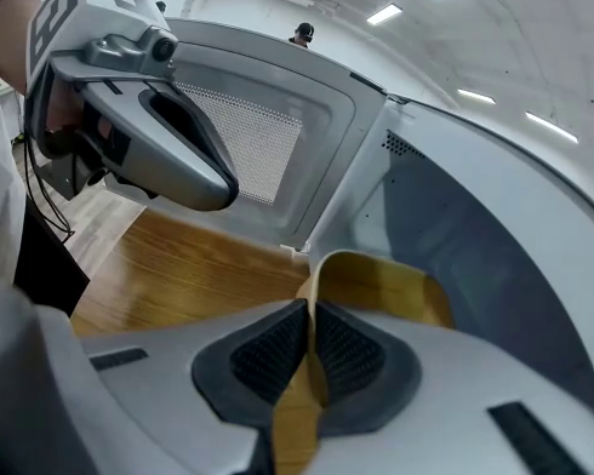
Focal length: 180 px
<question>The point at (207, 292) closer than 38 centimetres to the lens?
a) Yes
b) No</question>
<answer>a</answer>
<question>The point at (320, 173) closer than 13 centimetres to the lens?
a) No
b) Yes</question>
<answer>a</answer>
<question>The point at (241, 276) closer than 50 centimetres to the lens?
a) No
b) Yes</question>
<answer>b</answer>
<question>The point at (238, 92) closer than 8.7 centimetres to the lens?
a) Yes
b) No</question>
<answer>b</answer>
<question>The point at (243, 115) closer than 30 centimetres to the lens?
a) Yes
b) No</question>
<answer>a</answer>
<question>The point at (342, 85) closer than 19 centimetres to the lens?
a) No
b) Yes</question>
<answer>b</answer>
